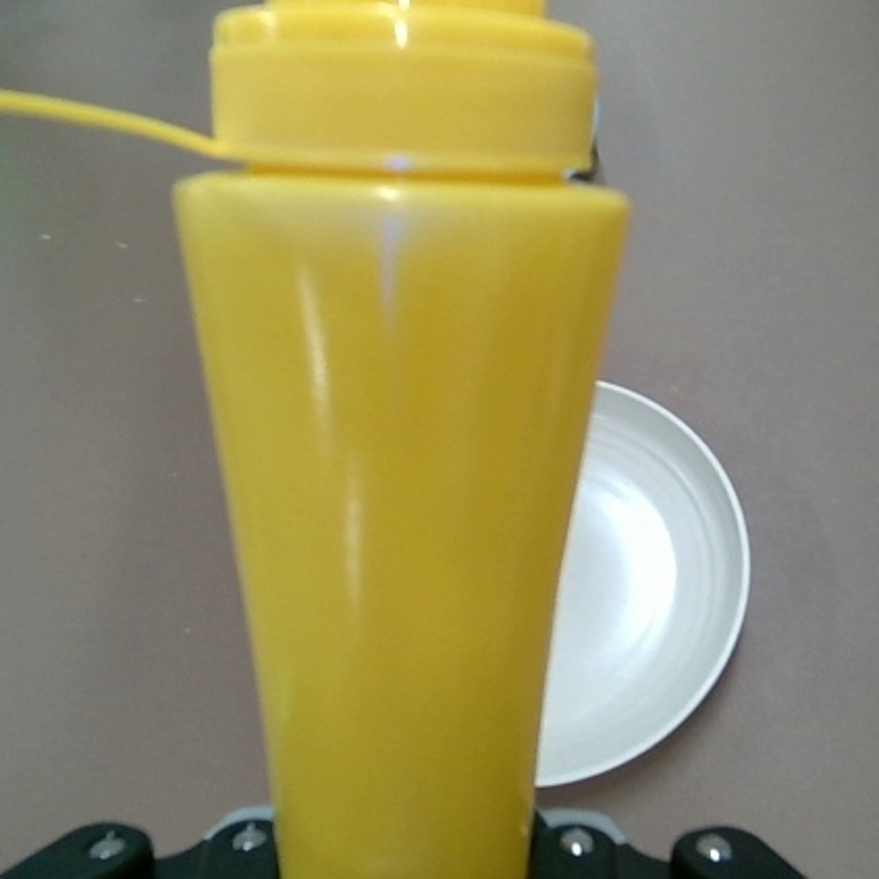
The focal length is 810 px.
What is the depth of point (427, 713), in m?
0.080
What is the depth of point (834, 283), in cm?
42.5
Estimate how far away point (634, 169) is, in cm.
49.5
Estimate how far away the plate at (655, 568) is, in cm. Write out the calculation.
Real size ≈ 15.4 cm
Edges: (624, 760), (682, 423)
Apparent size = √((682 - 624)² + (760 - 423)²) = 342 px
Distance = focal length × real size / apparent size = 810 × 15.4 / 342 = 36.5 cm
